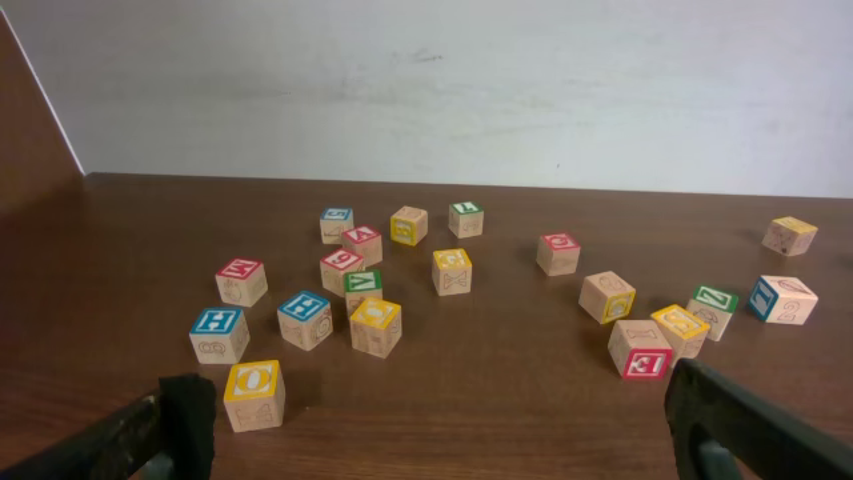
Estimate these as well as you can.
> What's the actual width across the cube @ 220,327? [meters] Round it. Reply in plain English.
For the cube @ 220,327, the width is 0.04 m.
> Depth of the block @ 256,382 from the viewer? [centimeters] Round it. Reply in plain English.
The range from the camera to the block @ 256,382 is 27 cm.
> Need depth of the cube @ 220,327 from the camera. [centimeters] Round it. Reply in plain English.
The cube @ 220,327 lies at roughly 31 cm from the camera.
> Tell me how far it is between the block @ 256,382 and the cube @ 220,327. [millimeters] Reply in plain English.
The distance from the block @ 256,382 to the cube @ 220,327 is 66 mm.
